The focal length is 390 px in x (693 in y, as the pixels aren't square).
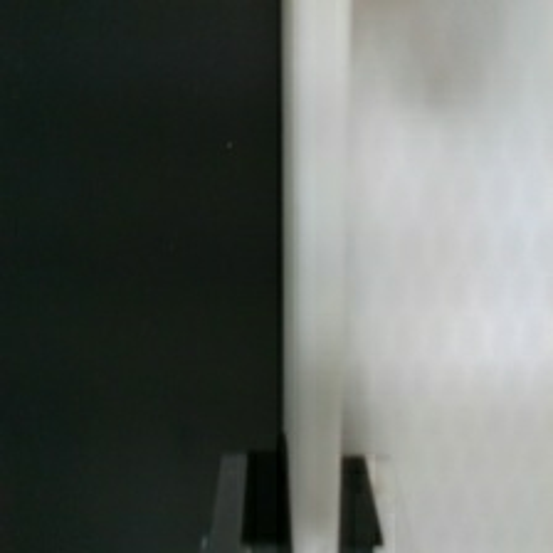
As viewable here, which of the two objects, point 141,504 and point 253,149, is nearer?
point 253,149

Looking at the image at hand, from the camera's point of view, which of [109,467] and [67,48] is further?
[109,467]

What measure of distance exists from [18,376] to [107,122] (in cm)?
6.2

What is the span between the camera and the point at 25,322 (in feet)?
0.436

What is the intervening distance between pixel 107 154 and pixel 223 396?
58mm

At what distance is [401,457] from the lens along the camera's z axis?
128 mm

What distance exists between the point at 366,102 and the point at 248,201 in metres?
0.040

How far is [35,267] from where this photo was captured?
5.11 inches

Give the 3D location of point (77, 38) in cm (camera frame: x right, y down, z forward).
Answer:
(-6.1, -4.0, 11.8)

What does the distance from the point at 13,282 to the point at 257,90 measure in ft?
0.295

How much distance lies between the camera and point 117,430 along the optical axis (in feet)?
0.451

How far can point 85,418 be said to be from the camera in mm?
137

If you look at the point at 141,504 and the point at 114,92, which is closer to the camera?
the point at 114,92

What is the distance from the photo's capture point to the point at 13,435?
14.0 cm

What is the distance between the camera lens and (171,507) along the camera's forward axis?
0.141 meters

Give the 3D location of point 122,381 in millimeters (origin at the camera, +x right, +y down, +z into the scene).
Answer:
(-54, 21, 134)

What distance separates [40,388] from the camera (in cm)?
13.6

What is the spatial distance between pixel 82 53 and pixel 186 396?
69 millimetres

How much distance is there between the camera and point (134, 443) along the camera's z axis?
13.8cm

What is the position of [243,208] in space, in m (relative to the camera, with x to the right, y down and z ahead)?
(-0.012, -0.011, 0.123)
